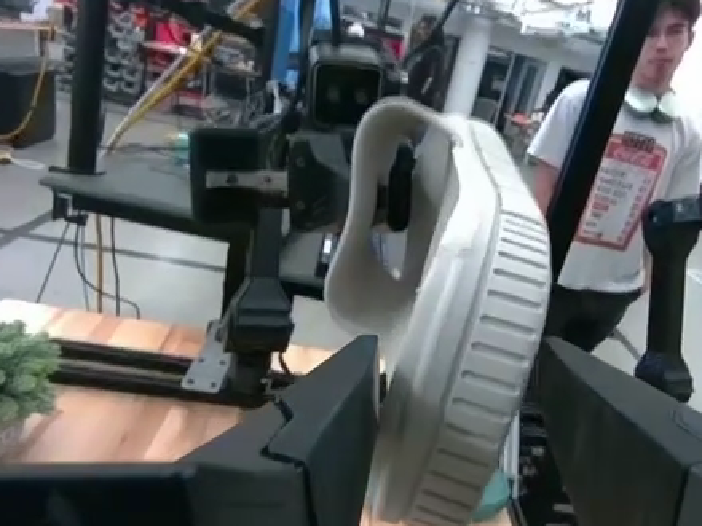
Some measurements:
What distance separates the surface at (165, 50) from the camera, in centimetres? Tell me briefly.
Estimated at 456.0 cm.
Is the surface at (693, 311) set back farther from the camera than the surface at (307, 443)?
yes
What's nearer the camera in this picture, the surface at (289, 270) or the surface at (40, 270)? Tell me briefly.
The nearer one is the surface at (289, 270).
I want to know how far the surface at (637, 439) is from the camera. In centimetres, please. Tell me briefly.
Somewhere near 6.3 cm.
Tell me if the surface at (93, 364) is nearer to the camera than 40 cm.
no
